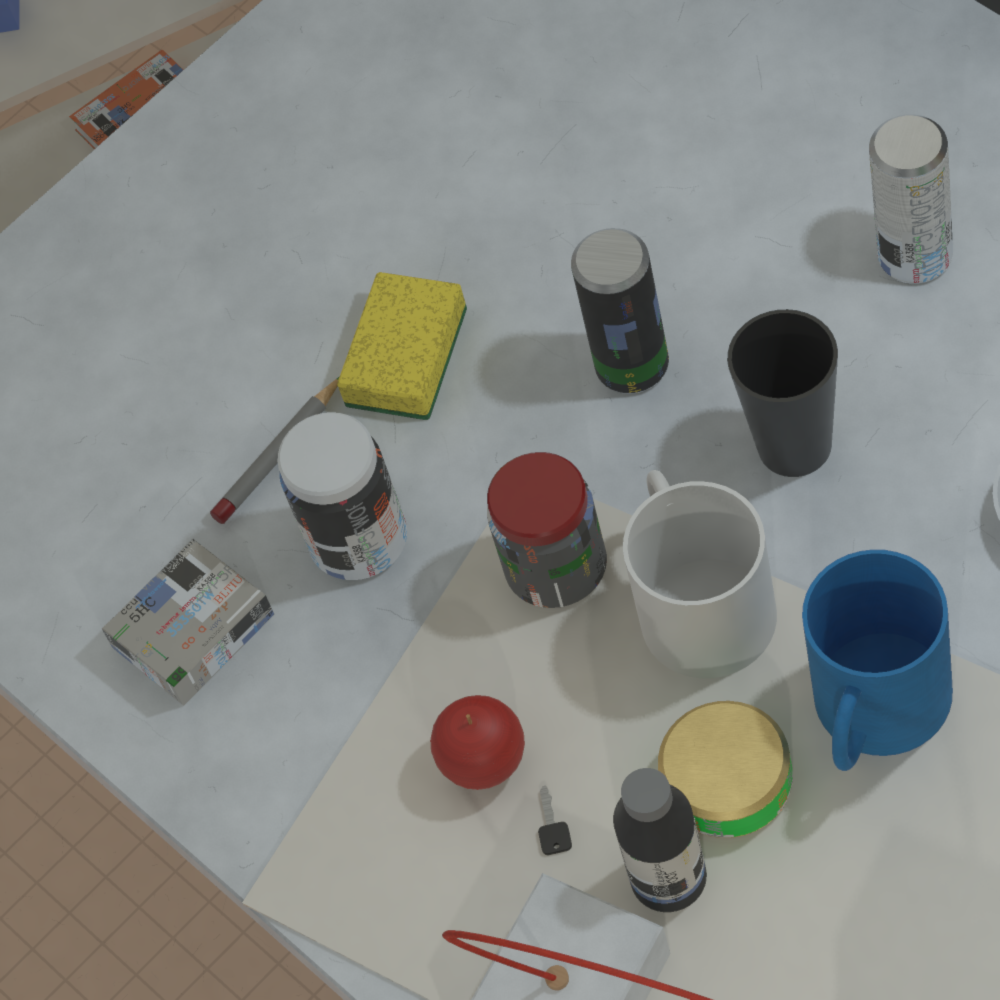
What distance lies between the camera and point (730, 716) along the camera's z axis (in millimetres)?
1965

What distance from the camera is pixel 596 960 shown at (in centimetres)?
188.0

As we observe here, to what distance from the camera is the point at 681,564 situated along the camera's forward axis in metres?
2.061

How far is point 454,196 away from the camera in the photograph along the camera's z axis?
7.411ft

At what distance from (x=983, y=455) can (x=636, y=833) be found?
0.405 meters

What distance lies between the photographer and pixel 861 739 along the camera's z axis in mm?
1948

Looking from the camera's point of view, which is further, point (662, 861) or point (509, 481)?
point (509, 481)

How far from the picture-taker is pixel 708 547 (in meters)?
2.048

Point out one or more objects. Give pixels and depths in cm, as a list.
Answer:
- can [728,767]: 194.7 cm
- marker [267,458]: 215.1 cm

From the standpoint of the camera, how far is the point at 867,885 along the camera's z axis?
1929 millimetres

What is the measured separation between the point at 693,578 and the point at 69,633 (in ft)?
1.430

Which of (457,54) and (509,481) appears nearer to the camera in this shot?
(509,481)

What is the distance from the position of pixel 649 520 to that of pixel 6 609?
470mm

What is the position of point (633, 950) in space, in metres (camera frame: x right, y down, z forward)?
(0.082, 0.278, 1.880)

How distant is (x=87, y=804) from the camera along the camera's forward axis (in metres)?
2.977

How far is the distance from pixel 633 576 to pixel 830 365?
0.684 ft

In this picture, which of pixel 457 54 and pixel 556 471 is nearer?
pixel 556 471

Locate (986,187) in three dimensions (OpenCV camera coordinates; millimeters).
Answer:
(349, -224, 2190)
